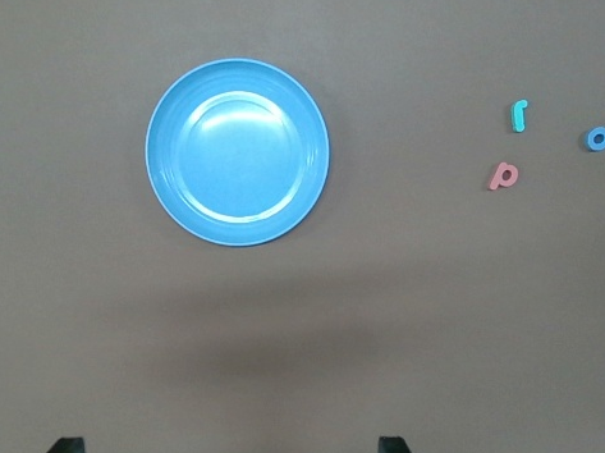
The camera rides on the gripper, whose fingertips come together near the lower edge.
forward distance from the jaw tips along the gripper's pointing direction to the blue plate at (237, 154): 40.1 cm
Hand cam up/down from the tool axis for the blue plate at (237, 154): Up
